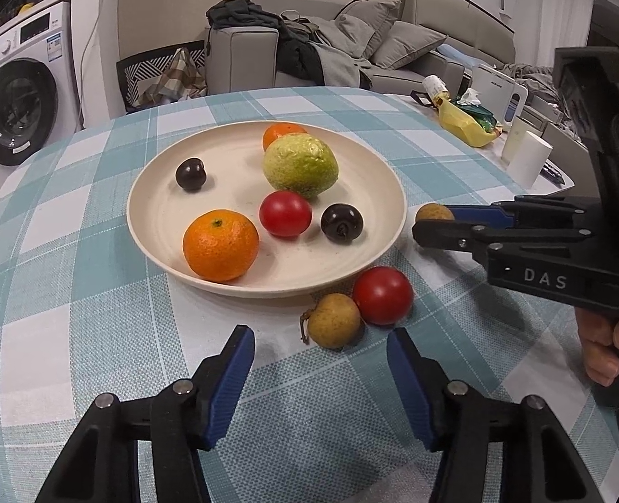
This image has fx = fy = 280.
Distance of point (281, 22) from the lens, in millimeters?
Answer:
904 millimeters
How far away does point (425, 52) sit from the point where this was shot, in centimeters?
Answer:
133.3 centimeters
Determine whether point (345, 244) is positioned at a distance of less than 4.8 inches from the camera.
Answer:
Nope
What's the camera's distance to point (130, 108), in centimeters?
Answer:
137.0 centimeters
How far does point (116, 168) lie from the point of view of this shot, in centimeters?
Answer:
25.7 centimeters
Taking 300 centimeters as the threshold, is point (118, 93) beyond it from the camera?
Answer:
Nope
